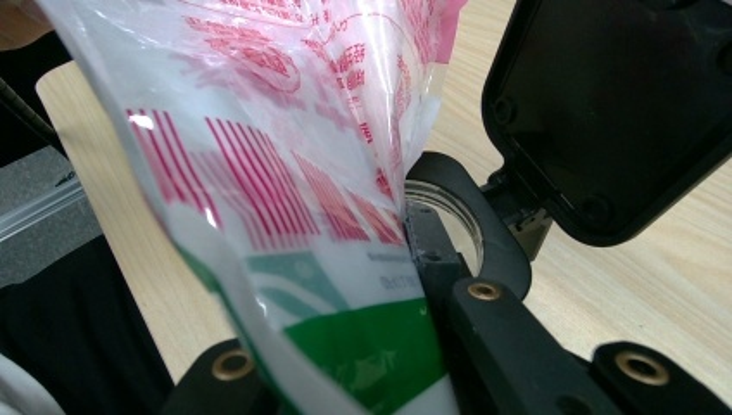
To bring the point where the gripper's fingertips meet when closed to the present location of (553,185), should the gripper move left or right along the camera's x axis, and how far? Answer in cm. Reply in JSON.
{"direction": "right", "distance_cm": 5.4}

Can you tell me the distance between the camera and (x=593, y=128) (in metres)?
0.107

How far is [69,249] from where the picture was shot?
1.030 m

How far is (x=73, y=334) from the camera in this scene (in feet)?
0.993

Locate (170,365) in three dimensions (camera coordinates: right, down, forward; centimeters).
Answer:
(-10.5, 8.5, 20.0)

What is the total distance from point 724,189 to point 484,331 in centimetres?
26.0

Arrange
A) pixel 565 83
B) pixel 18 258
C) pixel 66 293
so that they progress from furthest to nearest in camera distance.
pixel 18 258
pixel 66 293
pixel 565 83

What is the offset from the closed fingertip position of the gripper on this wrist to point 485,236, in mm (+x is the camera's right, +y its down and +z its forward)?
(34, 4, 20)

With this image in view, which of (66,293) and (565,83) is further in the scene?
(66,293)

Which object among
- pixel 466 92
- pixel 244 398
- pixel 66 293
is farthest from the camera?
pixel 66 293

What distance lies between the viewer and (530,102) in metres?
0.127

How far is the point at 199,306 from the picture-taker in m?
0.218

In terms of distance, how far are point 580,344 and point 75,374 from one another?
351mm

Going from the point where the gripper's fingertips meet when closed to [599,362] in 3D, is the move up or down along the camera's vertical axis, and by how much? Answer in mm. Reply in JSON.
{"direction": "down", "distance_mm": 17}

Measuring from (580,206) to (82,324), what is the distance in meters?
0.370

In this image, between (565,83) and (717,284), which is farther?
(717,284)

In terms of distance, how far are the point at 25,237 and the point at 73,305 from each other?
1.040m

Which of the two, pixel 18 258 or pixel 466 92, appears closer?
pixel 466 92

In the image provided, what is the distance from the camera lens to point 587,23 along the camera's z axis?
0.328 ft

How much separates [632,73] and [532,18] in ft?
0.126

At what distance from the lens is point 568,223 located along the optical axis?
0.394ft

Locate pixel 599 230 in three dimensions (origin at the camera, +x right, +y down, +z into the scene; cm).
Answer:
(7.0, 0.7, 11.1)

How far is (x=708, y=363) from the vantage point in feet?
0.573

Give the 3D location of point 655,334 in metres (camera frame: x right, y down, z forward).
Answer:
(0.143, 0.063, 0.184)

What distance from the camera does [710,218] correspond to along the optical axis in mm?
216

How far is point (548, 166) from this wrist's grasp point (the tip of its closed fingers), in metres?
0.058

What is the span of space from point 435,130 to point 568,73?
169 millimetres
